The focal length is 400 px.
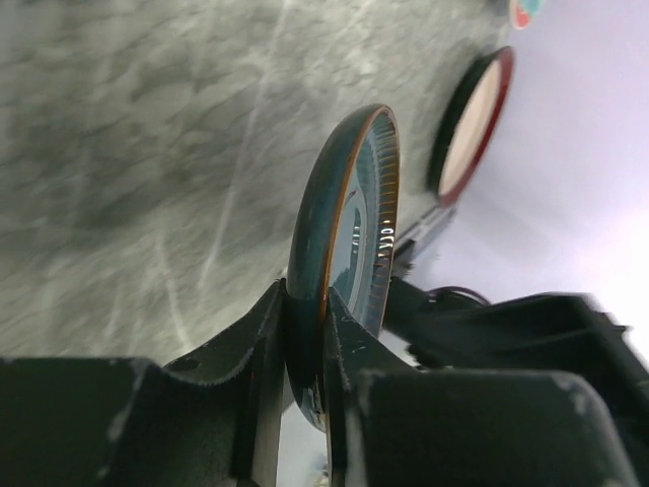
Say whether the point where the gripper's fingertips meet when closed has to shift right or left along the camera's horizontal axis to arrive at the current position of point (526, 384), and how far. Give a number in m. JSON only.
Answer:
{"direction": "right", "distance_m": 0.023}

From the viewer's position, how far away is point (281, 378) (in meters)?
0.11

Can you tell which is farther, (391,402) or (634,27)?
(634,27)

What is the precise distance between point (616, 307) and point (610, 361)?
0.54 meters

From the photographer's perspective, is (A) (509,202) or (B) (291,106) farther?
(A) (509,202)

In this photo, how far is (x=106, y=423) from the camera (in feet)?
0.10

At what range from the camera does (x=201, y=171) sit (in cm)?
18.4

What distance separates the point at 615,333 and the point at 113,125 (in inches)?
9.06

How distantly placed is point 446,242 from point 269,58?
23.38 inches

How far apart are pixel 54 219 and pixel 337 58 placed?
17.1 centimetres

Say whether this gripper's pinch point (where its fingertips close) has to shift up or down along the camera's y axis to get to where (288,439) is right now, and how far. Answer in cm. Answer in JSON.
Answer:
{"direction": "down", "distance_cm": 22.2}

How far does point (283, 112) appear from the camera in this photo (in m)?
0.21

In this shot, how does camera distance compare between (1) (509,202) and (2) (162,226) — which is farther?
(1) (509,202)

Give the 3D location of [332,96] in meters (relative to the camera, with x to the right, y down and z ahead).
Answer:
(0.006, -0.091, 0.243)

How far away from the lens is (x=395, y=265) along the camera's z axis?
19.35 inches

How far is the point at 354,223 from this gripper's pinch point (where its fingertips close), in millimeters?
67

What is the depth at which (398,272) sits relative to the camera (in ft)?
1.65

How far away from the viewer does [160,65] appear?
145 mm

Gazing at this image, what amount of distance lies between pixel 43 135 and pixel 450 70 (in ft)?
1.21

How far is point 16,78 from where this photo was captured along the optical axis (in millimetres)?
112

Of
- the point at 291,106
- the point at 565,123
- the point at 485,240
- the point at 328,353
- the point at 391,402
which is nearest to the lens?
the point at 391,402

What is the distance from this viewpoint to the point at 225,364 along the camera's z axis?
7.5cm

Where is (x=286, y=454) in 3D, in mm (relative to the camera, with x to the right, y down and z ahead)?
(-47, 269, 510)

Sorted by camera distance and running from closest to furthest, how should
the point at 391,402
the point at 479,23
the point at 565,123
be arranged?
the point at 391,402 → the point at 479,23 → the point at 565,123

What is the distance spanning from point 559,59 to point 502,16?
12.2cm

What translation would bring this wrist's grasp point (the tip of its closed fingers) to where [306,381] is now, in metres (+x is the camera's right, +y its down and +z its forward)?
(0.001, 0.024, -0.028)

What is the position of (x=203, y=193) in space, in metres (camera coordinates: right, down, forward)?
(-0.058, -0.025, 0.191)
